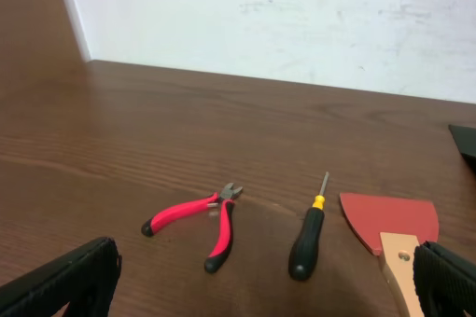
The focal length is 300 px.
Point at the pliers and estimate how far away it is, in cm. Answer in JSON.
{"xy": [186, 209], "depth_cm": 30.8}
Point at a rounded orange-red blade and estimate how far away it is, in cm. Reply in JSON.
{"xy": [376, 213], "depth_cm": 30.5}
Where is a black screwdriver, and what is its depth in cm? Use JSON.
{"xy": [304, 251], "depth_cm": 26.3}
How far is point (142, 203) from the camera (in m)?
0.326
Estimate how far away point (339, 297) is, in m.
0.245
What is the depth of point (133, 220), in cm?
30.6
